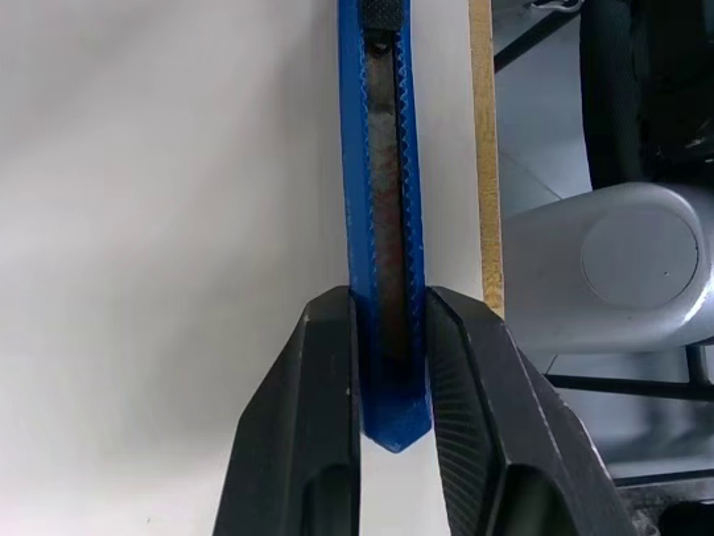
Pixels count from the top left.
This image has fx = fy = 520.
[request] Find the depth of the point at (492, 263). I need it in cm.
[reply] The camera is 11.7cm from the point at (492, 263).
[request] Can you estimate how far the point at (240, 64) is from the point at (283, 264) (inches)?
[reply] My estimate is 1.6in.
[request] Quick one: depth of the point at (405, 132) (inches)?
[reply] Depth: 3.7in.
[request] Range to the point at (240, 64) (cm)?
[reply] Roughly 10.3cm from the viewpoint.
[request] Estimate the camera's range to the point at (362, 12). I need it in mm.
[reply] It's roughly 96mm from the lens.
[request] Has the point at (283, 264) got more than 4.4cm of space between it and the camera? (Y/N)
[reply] Y
